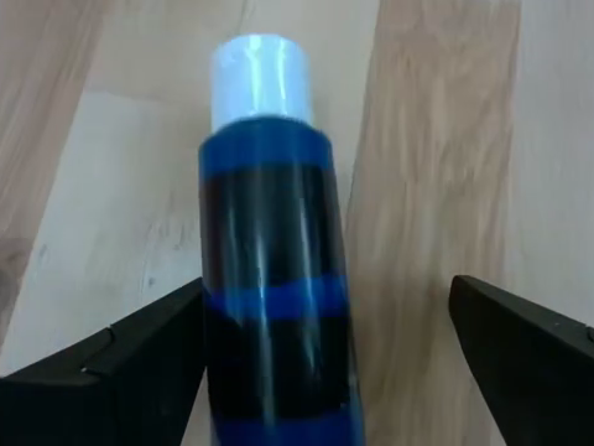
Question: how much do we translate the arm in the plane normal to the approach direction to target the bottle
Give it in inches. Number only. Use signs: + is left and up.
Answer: [0.5, 0.0]

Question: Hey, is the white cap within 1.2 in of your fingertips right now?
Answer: no

